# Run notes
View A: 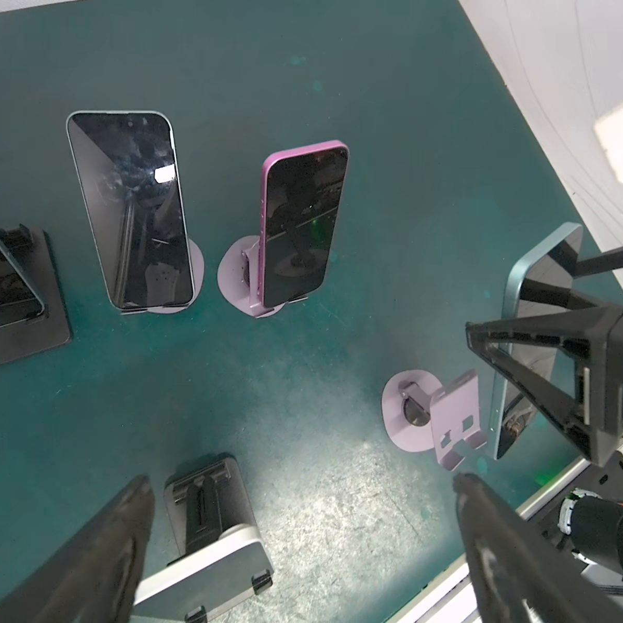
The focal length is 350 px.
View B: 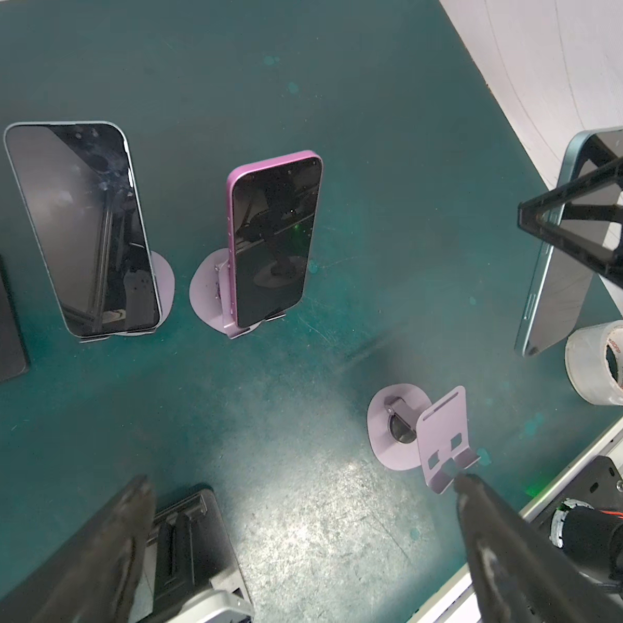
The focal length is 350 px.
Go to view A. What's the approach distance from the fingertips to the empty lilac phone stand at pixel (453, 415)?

18.1 centimeters

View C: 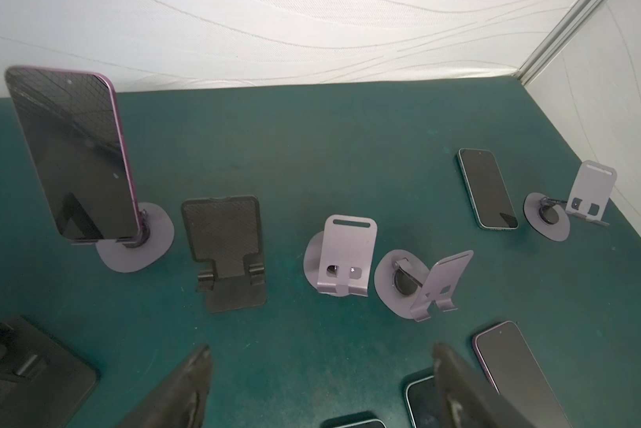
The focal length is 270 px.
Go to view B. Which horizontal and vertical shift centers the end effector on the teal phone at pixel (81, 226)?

15.2 centimeters left, 2.0 centimeters up

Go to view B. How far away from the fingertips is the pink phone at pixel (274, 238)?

19.2 centimeters

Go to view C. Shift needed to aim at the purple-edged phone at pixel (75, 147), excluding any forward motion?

21.1 centimeters left, 3.0 centimeters up

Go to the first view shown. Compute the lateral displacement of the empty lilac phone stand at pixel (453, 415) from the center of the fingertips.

14.2 centimeters right

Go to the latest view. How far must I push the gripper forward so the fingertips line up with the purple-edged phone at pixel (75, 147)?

17.0 centimeters

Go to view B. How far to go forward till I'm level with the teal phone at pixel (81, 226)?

18.2 centimeters

